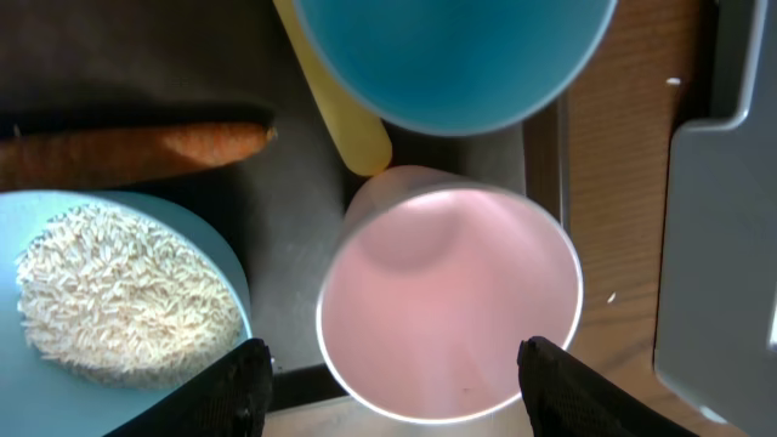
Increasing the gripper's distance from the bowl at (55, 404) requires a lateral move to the right.
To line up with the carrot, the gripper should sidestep left.
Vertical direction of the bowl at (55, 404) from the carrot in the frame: down
